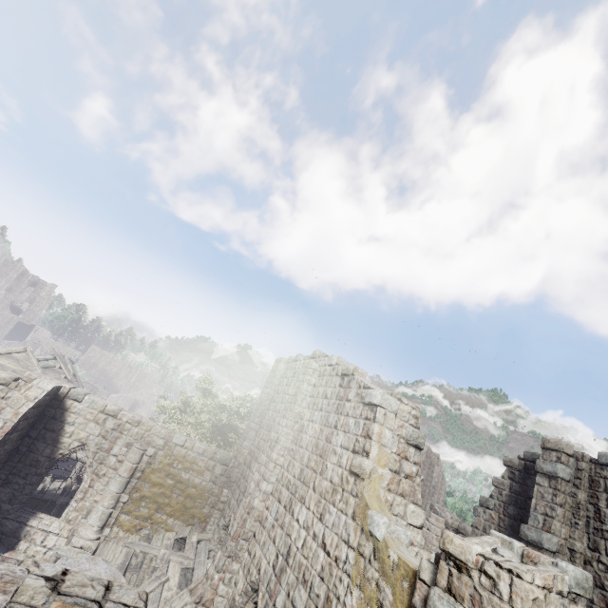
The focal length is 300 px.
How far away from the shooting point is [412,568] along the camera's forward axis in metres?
5.44

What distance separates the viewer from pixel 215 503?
15.3 m

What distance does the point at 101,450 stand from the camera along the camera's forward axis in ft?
45.9

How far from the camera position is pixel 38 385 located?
40.9 ft

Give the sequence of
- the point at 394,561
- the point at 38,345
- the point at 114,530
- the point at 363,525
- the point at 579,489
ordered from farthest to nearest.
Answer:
the point at 38,345
the point at 114,530
the point at 579,489
the point at 363,525
the point at 394,561

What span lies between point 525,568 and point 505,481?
12170 mm

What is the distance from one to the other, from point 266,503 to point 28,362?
19.5 m

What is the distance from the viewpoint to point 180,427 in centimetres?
2145

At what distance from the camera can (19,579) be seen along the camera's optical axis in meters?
2.70

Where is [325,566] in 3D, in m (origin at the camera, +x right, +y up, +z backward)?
(0.51, -6.29, -7.28)

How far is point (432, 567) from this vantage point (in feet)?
16.4

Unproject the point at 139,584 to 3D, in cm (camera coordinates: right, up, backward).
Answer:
(-605, -1030, -1116)

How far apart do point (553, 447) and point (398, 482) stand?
7656 millimetres

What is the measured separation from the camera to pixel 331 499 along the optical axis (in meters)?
8.37

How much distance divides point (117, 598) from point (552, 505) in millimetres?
13938

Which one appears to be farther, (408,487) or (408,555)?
(408,487)

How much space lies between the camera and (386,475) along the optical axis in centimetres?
784

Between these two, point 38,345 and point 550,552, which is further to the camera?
point 38,345

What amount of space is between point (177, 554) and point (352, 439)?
10.2 m

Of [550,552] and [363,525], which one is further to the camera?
[550,552]

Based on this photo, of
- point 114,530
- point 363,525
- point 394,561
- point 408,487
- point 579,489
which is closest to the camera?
point 394,561

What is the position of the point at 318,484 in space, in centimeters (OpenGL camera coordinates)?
(45, -545, -921)

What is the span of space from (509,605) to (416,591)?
1.73m
